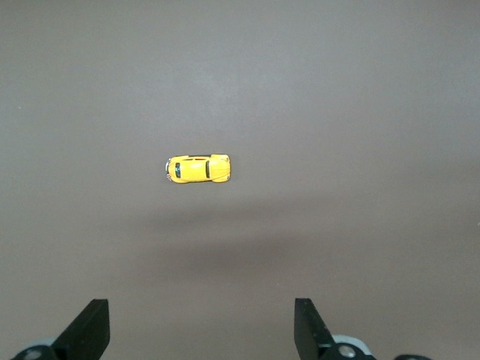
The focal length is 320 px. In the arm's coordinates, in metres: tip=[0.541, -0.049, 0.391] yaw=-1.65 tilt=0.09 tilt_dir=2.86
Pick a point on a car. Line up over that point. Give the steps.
Car: at (198, 168)
Going straight down, the gripper lands at: (220, 181)
Error right in the image ~ -0.036 m
Error up in the image ~ 0.026 m
Image right, in the arm's axes = (cos(yaw), sin(yaw)) = (cos(-1.65), sin(-1.65)) = (-0.079, -0.997)
Image up, in the arm's axes = (-sin(yaw), cos(yaw)) = (0.997, -0.079)
Move = error right * image right + error up * image up = -0.036 * (-0.079, -0.997) + 0.026 * (0.997, -0.079) = (0.029, 0.034) m
Goal = tip + move = (0.541, -0.049) + (0.029, 0.034) = (0.570, -0.015) m
Length of the move = sqrt(0.029**2 + 0.034**2) = 0.045 m
Already lined up (within 0.02 m)? 0.045 >= 0.02, so no
